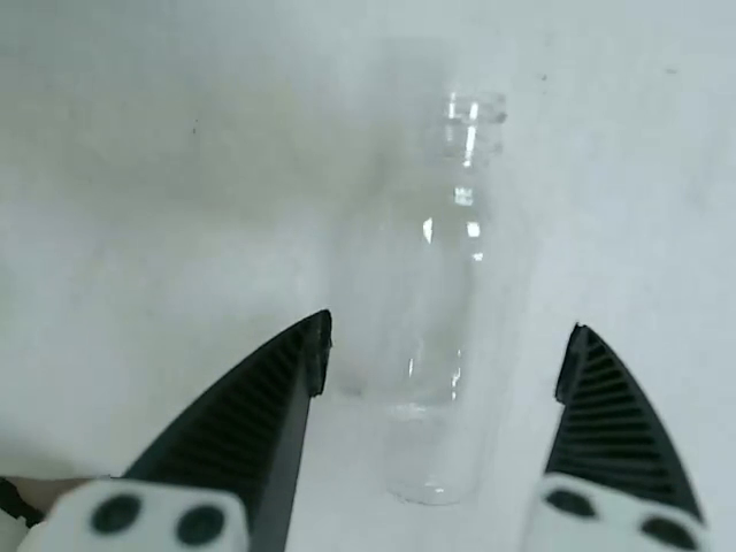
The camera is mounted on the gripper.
camera to the spot at pixel (36, 262) distance pls
I need it in inches. Digits only. Answer: 7.0
Could you check if the spot at pixel (174, 380) is closer to the camera than 18 inches? Answer: Yes.
So how far away from us is the spot at pixel (699, 289) in this picture? I need it in inches. Digits only. Answer: 6.4
